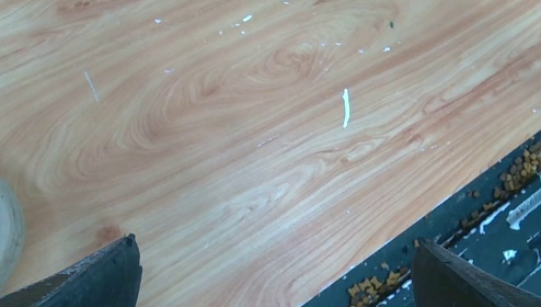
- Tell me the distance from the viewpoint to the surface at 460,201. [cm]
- Close to 42.2 cm.
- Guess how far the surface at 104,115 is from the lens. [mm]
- Close to 334 mm.
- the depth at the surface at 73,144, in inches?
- Maybe 12.7 in.
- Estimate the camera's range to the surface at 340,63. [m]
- The camera is 0.402 m from the surface at 340,63.
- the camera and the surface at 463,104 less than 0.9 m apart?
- yes
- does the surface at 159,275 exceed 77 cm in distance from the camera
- no
